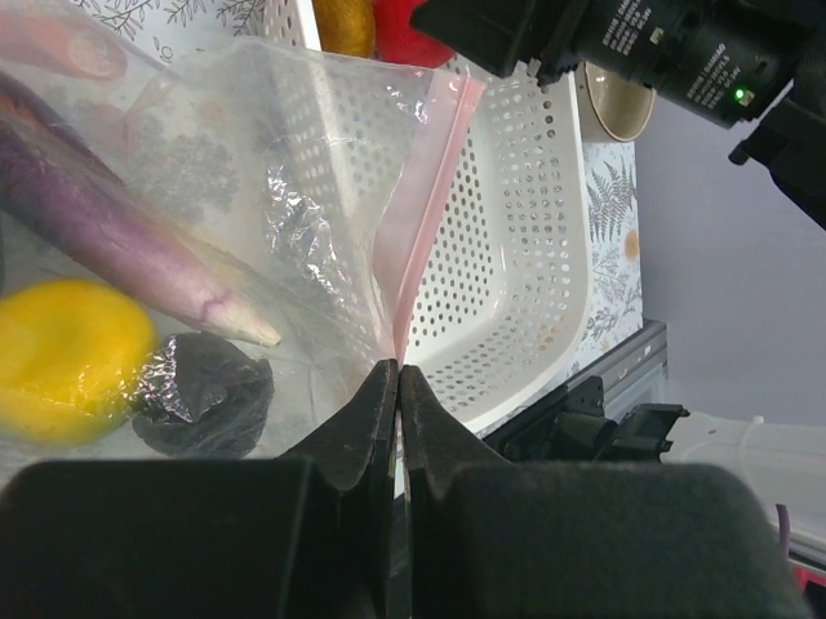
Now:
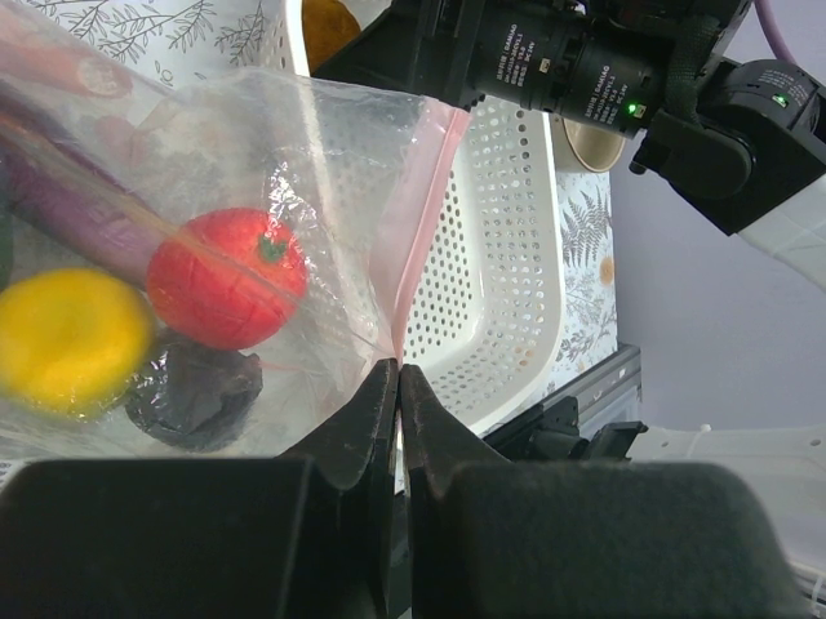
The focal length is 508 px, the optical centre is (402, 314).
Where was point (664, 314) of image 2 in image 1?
[692, 287]
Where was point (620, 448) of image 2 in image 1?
[653, 430]
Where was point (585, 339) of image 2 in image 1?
[609, 317]
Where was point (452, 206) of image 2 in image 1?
[471, 177]
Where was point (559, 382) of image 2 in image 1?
[583, 362]
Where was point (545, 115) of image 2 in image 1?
[566, 79]
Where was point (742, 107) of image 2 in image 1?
moved
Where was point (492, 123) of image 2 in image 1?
[510, 90]
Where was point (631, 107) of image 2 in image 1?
moved
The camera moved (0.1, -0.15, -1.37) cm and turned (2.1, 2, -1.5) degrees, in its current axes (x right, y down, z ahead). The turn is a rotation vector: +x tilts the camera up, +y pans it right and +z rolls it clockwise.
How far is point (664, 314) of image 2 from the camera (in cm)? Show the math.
In image 1: (692, 287)
Lens distortion: small
Corrected for the turn = (692, 287) rotated by (-2.1, -2, 1.5) degrees = (669, 313)
Disparity in x = 669 − 664 = 5 px, too small to triangulate
Depth ≈ 74.0 cm
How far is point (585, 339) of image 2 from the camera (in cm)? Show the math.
In image 1: (609, 317)
Lens distortion: small
Corrected for the turn = (609, 317) rotated by (-2.1, -2, 1.5) degrees = (588, 341)
Disparity in x = 588 − 585 = 3 px, too small to triangulate
Depth ≈ 68.0 cm
